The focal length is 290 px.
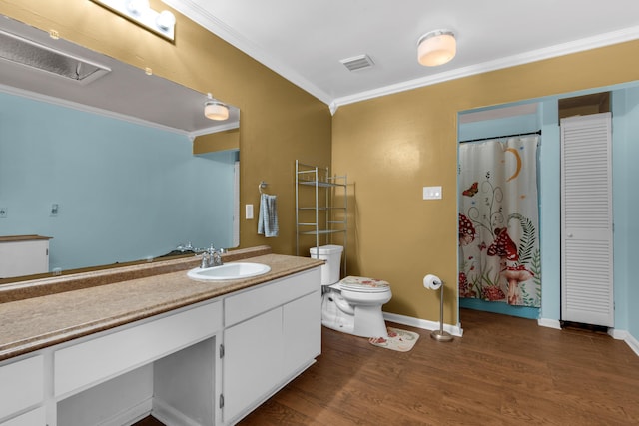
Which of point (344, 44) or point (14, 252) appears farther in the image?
point (344, 44)

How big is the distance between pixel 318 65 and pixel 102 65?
160 cm

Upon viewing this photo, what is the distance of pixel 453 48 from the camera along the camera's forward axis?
195cm

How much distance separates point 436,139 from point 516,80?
73 centimetres

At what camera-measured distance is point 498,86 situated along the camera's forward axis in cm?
243

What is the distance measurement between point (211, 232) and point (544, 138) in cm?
319

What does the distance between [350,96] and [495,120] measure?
5.64 ft

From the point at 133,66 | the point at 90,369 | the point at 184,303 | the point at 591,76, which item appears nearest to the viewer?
the point at 90,369

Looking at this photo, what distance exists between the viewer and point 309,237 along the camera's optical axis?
2.87m

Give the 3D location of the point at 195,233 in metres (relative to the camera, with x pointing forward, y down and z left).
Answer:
(1.84, 0.13, 0.79)

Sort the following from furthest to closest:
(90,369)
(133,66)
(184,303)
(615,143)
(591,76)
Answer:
(615,143)
(591,76)
(133,66)
(184,303)
(90,369)

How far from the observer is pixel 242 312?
4.79 feet

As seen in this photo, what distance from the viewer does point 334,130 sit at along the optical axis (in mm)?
3250

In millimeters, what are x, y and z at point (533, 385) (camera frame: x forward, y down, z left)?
(1840, 1097, -1361)

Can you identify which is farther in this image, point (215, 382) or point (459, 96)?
point (459, 96)

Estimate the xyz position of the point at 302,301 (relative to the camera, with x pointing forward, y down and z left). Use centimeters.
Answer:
(188, 58, 11)

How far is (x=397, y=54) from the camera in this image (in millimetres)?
2312

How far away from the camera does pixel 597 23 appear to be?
6.34ft

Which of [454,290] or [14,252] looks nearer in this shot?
[14,252]

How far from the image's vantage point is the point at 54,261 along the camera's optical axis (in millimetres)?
1276

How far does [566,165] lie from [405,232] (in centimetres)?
163

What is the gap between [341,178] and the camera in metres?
3.21

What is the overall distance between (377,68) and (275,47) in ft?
2.98
